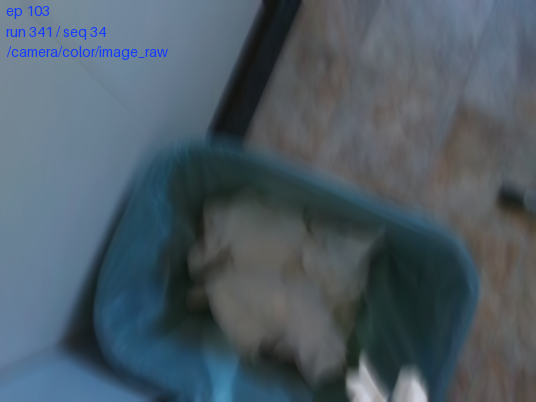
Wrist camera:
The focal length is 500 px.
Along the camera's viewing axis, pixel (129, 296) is sixty-four centimetres out.
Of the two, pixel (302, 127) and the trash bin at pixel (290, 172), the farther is pixel (302, 127).
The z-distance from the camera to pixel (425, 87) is one hundred twenty-one centimetres.
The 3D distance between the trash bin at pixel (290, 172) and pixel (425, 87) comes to seventy-one centimetres.
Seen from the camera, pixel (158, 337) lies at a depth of seventy centimetres.
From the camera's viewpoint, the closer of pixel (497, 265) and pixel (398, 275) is pixel (398, 275).
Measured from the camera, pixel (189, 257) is eighty-five centimetres away.
